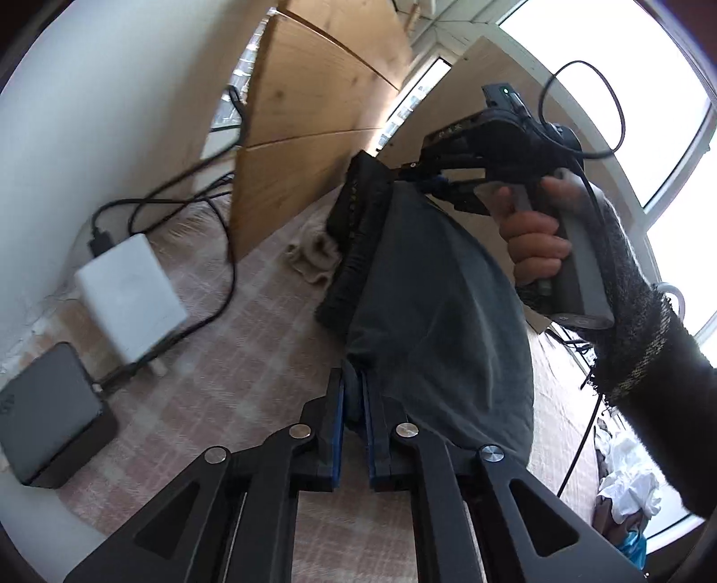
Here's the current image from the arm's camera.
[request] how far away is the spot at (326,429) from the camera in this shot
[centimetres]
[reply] approx. 7.7 cm
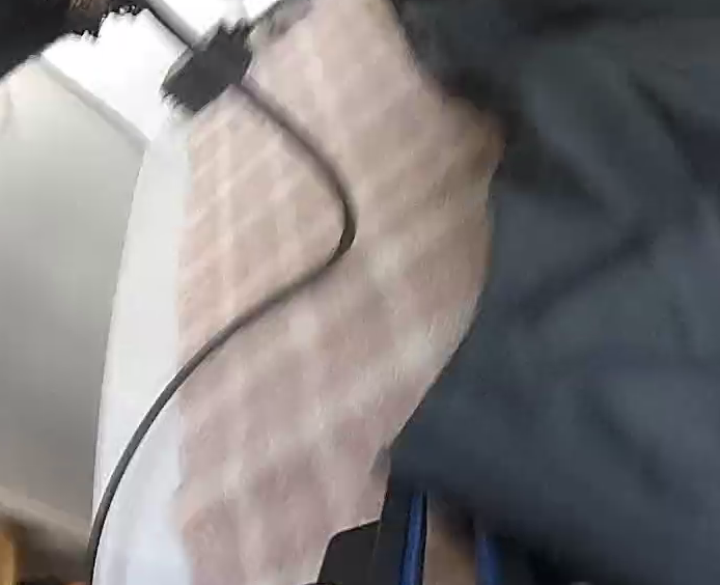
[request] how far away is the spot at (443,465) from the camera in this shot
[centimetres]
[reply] approx. 10.0 cm
